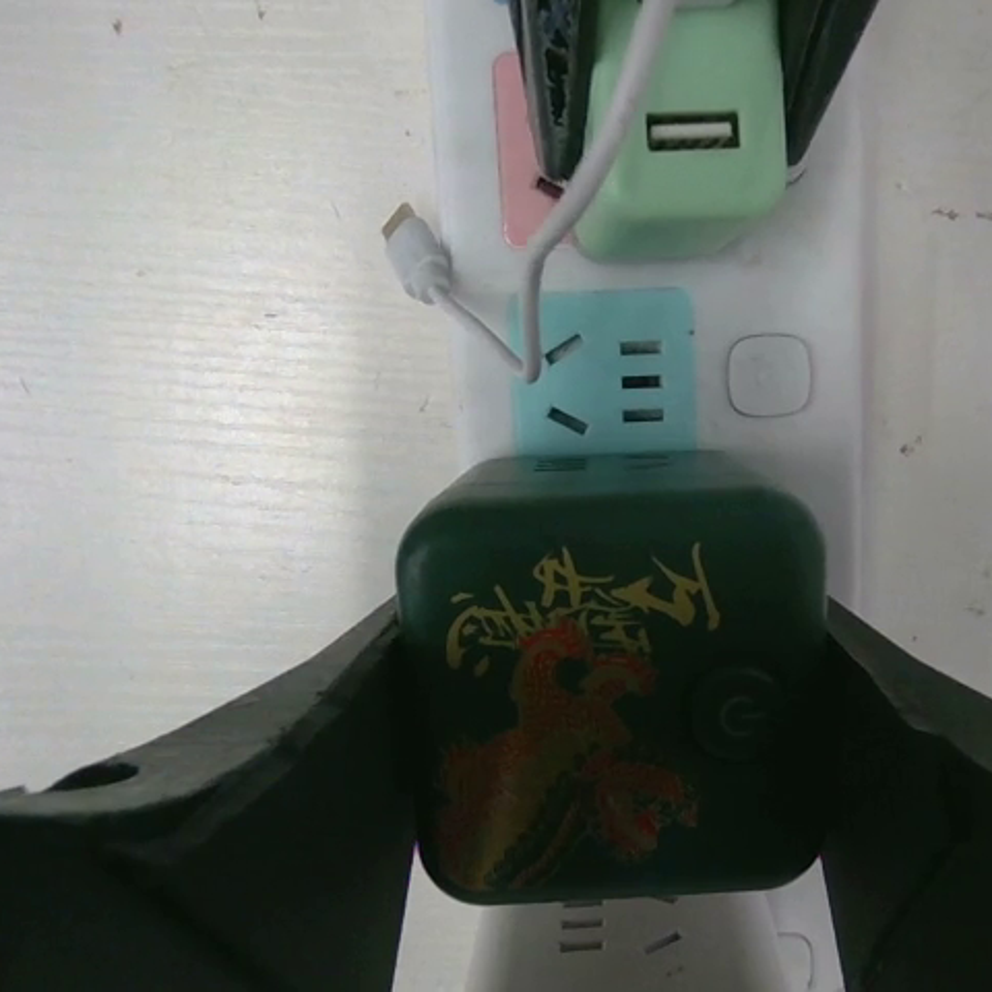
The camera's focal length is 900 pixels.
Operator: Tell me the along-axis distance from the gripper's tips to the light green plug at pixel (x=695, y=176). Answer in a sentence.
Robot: Looking down the gripper's axis, the fingertips are behind the light green plug at pixel (x=695, y=176) by 1.1 inches.
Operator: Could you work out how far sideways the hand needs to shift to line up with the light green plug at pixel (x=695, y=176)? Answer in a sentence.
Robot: Compared with the fingertips, the light green plug at pixel (x=695, y=176) sits off to the side by 0.4 inches to the right.
